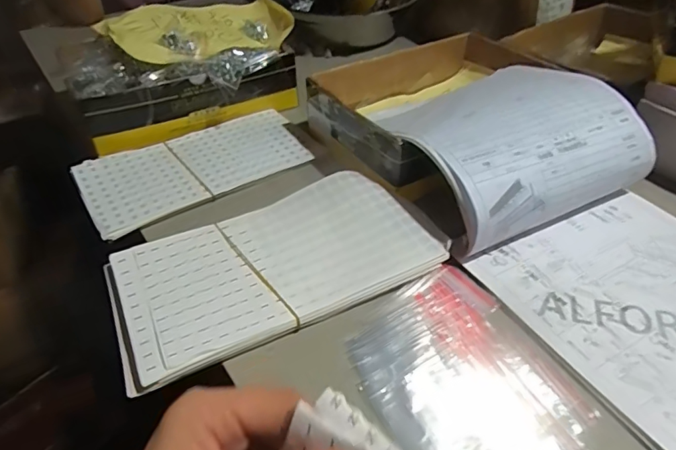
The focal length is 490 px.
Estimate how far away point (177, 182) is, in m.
0.518
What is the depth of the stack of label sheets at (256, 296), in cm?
39.3
